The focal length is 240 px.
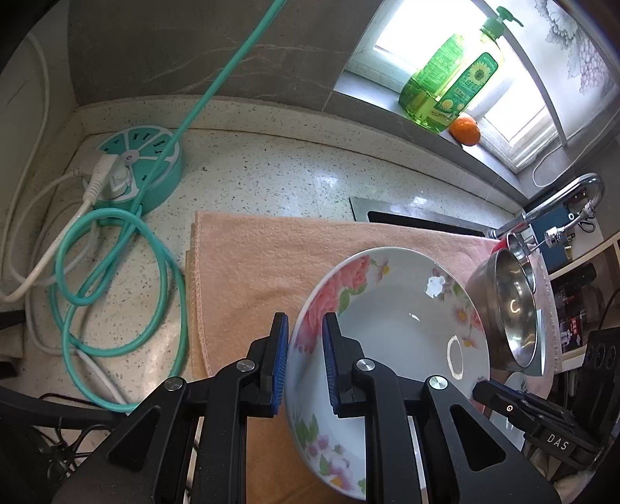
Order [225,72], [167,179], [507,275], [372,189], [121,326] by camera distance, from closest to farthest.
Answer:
[225,72] → [121,326] → [167,179] → [507,275] → [372,189]

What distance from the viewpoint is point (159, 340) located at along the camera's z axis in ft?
0.518

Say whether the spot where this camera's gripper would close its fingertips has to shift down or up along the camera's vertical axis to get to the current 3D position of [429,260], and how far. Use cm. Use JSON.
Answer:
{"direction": "up", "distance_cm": 3.3}

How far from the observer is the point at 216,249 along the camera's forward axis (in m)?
0.167

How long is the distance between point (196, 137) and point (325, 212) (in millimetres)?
189

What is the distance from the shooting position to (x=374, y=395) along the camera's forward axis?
0.205 feet

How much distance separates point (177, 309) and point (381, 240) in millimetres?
202

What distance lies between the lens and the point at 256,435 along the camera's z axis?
0.125 metres

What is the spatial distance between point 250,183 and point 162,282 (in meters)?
0.144

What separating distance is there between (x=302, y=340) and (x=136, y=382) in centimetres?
14.7

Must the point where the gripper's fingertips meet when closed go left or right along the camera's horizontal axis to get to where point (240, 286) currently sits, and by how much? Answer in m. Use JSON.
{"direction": "left", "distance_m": 0.046}

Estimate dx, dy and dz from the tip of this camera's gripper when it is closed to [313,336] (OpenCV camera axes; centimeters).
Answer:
(0.5, 0.8, -0.5)

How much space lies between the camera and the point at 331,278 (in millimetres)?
137

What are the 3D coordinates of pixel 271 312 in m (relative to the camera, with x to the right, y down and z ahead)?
(-0.024, 0.039, 0.166)

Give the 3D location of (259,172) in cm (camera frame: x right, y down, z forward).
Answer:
(-5.3, -9.9, 26.2)

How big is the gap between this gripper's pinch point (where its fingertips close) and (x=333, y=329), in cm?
3.0

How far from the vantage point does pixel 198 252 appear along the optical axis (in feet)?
0.517

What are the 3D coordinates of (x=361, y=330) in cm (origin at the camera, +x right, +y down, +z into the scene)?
(3.9, 5.0, 15.7)

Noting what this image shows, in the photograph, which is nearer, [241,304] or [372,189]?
[241,304]

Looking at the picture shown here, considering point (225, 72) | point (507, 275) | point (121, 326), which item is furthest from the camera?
point (507, 275)

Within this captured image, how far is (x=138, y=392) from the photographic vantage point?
13.2 centimetres

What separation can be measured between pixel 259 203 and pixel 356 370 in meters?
0.206

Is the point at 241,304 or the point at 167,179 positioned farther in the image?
the point at 167,179

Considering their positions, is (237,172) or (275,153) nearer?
(237,172)

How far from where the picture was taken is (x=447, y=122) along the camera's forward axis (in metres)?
0.297

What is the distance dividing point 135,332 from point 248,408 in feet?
0.490

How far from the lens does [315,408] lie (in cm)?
11.3
